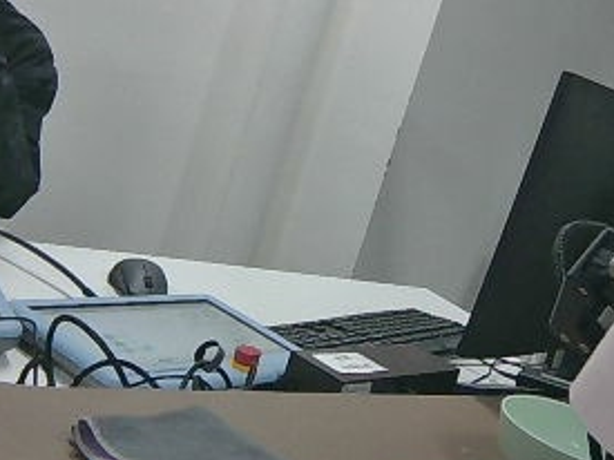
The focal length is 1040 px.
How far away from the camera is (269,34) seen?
115.77 inches

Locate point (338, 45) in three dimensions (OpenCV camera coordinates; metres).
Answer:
(0.084, -0.499, 2.792)

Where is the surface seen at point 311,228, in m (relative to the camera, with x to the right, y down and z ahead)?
(0.013, -0.004, 2.813)

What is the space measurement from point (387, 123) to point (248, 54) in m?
0.567

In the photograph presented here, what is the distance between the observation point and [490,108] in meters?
2.740

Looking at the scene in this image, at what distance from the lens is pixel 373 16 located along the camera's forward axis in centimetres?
269.4

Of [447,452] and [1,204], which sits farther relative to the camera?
[1,204]

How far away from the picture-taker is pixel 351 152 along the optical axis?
2.718 m

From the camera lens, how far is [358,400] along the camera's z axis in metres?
0.943

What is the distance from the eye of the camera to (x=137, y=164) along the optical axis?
9.929ft

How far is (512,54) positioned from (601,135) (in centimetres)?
166.2

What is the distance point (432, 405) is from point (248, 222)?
1960 mm

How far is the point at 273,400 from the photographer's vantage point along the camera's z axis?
883mm

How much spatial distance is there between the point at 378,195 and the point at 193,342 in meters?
1.483

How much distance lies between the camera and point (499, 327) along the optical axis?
3.599ft

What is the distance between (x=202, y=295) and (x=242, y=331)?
0.356 ft

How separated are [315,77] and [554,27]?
670 millimetres

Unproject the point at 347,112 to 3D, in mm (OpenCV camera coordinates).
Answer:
(107, -311, 2747)

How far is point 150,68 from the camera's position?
2.942m
